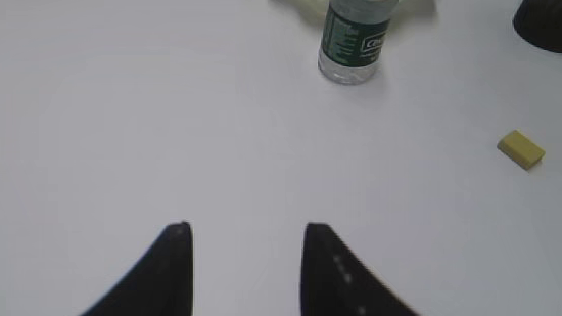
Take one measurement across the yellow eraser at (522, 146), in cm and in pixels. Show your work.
True span ≈ 2.3 cm
Edge pixels: (513, 159), (529, 139)
Apparent span = √((529 - 513)² + (159 - 139)²) = 26 px
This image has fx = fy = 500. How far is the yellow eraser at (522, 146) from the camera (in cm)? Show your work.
Distance from the camera = focal length · true span / apparent span = 500 · 2.3 / 26 = 44.2 cm
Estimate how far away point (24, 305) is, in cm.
34.6
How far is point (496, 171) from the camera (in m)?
0.439
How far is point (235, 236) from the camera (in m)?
0.387
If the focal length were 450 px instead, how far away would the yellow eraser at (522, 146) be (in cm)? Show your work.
Distance from the camera = focal length · true span / apparent span = 450 · 2.3 / 26 = 39.8 cm
